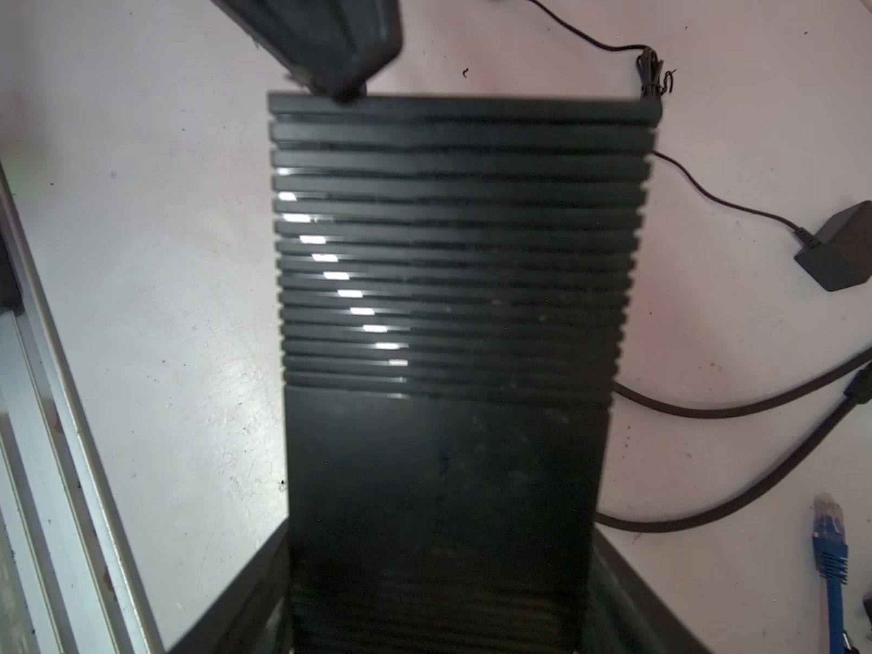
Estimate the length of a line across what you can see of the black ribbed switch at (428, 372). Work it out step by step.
Actual size ≈ 6.2 cm
Edge pixels: (283, 372), (616, 372)
Size in the image = 616 − 283 = 333 px
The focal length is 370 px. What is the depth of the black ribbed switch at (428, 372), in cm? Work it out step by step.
Distance = focal length × actual size ÷ size in the image = 370 × 6.2 ÷ 333 = 6.9 cm
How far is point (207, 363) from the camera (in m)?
0.26
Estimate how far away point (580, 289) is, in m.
0.06
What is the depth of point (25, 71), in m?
0.30
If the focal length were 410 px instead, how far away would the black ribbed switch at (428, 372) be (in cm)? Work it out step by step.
Distance = focal length × actual size ÷ size in the image = 410 × 6.2 ÷ 333 = 7.6 cm
